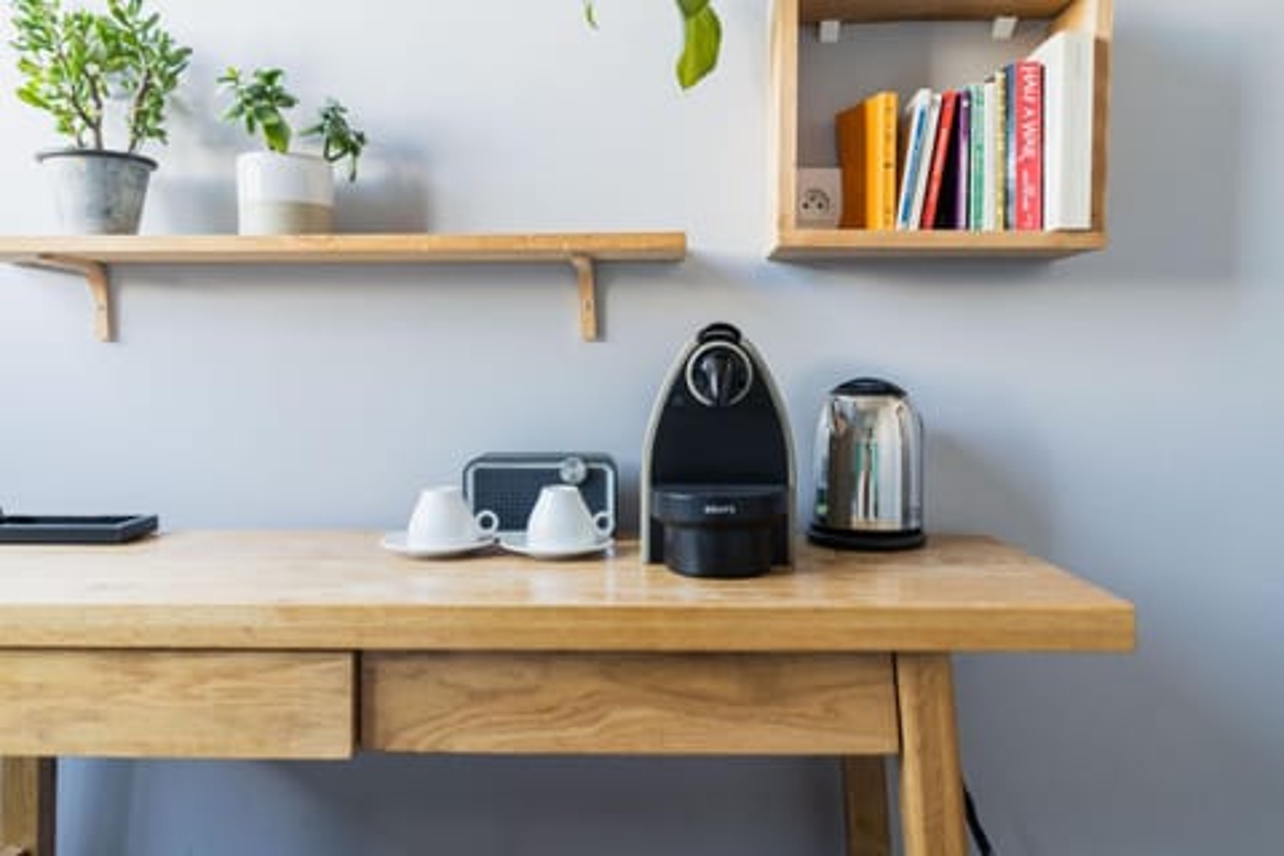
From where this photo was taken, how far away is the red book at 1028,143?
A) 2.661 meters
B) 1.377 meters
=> B) 1.377 meters
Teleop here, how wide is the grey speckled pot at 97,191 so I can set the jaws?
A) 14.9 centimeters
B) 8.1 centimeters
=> A) 14.9 centimeters
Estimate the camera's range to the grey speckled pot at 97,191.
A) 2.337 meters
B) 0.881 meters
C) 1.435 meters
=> C) 1.435 meters
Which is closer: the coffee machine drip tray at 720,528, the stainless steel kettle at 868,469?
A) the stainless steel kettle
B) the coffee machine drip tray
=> B) the coffee machine drip tray
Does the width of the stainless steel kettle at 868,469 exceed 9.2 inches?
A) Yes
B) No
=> B) No
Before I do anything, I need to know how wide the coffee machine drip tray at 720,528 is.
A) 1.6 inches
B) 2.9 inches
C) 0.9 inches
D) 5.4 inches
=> D) 5.4 inches
